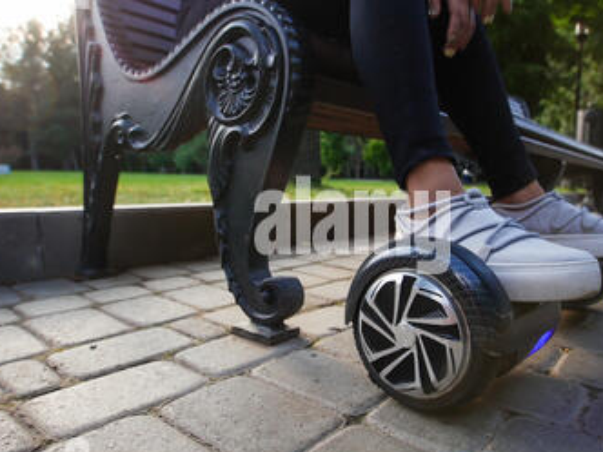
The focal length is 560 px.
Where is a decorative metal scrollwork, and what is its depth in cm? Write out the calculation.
Position in the image: (244, 77)
Endpoints: (242, 133), (247, 17)
Size in pixels = √((247 − 242)² + (133 − 17)²) = 116 px
True size ≈ 15.8 cm
Distance from the camera = focal length × true size / size in pixels = 560 × 15.8 / 116 = 76.3 cm
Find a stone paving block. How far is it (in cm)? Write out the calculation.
Position in the image: (251, 420)
Endpoints: (162, 409), (336, 427)
Size in pixels = √((336 − 162)² + (427 − 409)²) = 175 px
True size ≈ 18.4 cm
Distance from the camera = focal length × true size / size in pixels = 560 × 18.4 / 175 = 58.9 cm
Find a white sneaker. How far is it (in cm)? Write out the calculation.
Position in the image: (507, 249)
Endpoints: (400, 209), (598, 291)
Size in pixels = √((598 − 400)² + (291 − 209)²) = 214 px
True size ≈ 22.2 cm
Distance from the camera = focal length × true size / size in pixels = 560 × 22.2 / 214 = 58.1 cm
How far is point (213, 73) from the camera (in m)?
0.794
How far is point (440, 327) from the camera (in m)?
0.572
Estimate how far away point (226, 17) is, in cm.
77.1
